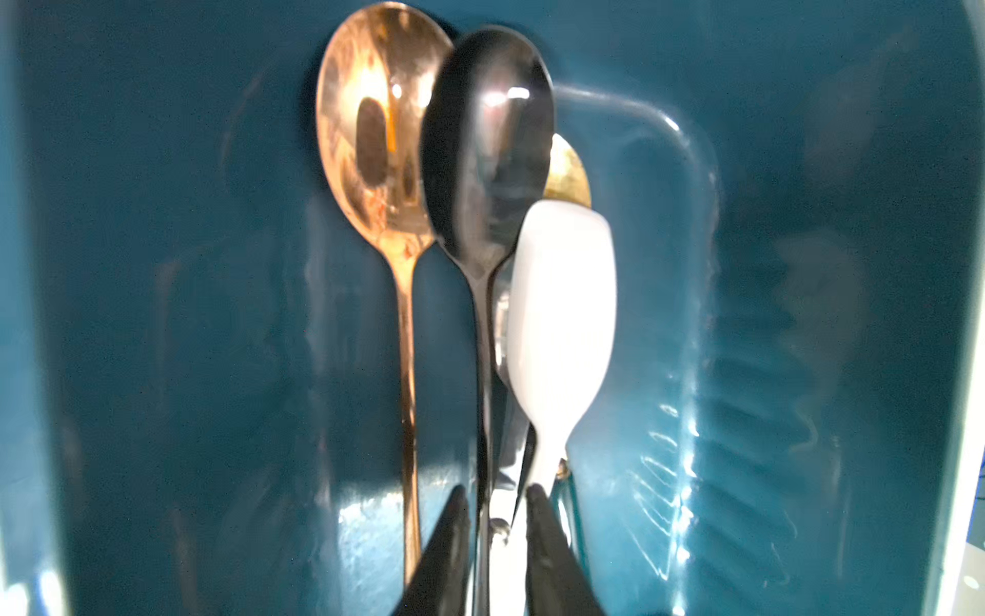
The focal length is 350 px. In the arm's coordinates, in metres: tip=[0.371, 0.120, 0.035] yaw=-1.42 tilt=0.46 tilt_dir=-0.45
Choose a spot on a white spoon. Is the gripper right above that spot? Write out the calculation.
White spoon: pixel (562, 299)
Going straight down, the gripper lands at: (485, 489)
Gap right in the image ≈ 0.017 m
Gap up in the image ≈ 0.053 m
Image right, in the arm's axes = (cos(yaw), sin(yaw)) = (cos(-1.42), sin(-1.42)) = (0.150, -0.989)
Image up, in the arm's axes = (-sin(yaw), cos(yaw)) = (0.989, 0.150)
Move = gap right × image right + gap up × image up = 0.017 × (0.150, -0.989) + 0.053 × (0.989, 0.150) = (0.055, -0.009) m
New position = tip + move = (0.371, 0.120) + (0.055, -0.009) = (0.426, 0.111) m
Length of the move = √(0.055² + (-0.009)²) = 0.056 m
Lined up (within 0.02 m)? 0.056 ≥ 0.02, so no
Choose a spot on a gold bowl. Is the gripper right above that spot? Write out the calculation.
Gold bowl: pixel (571, 176)
Going straight down, the gripper lands at: (485, 489)
Gap right in the image ≈ 0.028 m
Gap up in the image ≈ 0.087 m
Image right, in the arm's axes = (cos(yaw), sin(yaw)) = (cos(-1.42), sin(-1.42)) = (0.150, -0.989)
Image up, in the arm's axes = (-sin(yaw), cos(yaw)) = (0.989, 0.150)
Move = gap right × image right + gap up × image up = 0.028 × (0.150, -0.989) + 0.087 × (0.989, 0.150) = (0.090, -0.015) m
New position = tip + move = (0.371, 0.120) + (0.090, -0.015) = (0.461, 0.105) m
Length of the move = √(0.090² + (-0.015)²) = 0.091 m
Lined up (within 0.02 m)? 0.091 ≥ 0.02, so no
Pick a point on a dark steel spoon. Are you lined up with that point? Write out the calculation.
Dark steel spoon: pixel (488, 144)
Going straight down, the gripper lands at: (485, 489)
Gap right in the image ≈ 0.000 m
Gap up in the image ≈ 0.090 m
Image right, in the arm's axes = (cos(yaw), sin(yaw)) = (cos(-1.42), sin(-1.42)) = (0.150, -0.989)
Image up, in the arm's axes = (-sin(yaw), cos(yaw)) = (0.989, 0.150)
Move = gap right × image right + gap up × image up = 0.000 × (0.150, -0.989) + 0.090 × (0.989, 0.150) = (0.089, 0.013) m
New position = tip + move = (0.371, 0.120) + (0.089, 0.013) = (0.460, 0.133) m
Length of the move = √(0.089² + 0.013²) = 0.090 m
Lined up (within 0.02 m)? 0.090 ≥ 0.02, so no
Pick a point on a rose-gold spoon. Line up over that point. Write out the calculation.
Rose-gold spoon: pixel (381, 133)
Going straight down, the gripper lands at: (485, 489)
Gap right in the image ≈ -0.027 m
Gap up in the image ≈ 0.093 m
Image right, in the arm's axes = (cos(yaw), sin(yaw)) = (cos(-1.42), sin(-1.42)) = (0.150, -0.989)
Image up, in the arm's axes = (-sin(yaw), cos(yaw)) = (0.989, 0.150)
Move = gap right × image right + gap up × image up = -0.027 × (0.150, -0.989) + 0.093 × (0.989, 0.150) = (0.088, 0.041) m
New position = tip + move = (0.371, 0.120) + (0.088, 0.041) = (0.459, 0.161) m
Length of the move = √(0.088² + 0.041²) = 0.097 m
Lined up to begin with (within 0.02 m)? 0.097 ≥ 0.02, so no
